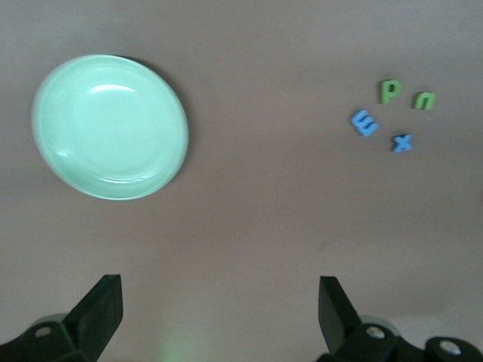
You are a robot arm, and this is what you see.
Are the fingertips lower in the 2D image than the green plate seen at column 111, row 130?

yep

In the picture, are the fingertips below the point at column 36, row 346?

nope

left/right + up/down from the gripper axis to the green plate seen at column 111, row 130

left: 17.4 cm / up: 8.8 cm

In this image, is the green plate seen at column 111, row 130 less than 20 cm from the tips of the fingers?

nope

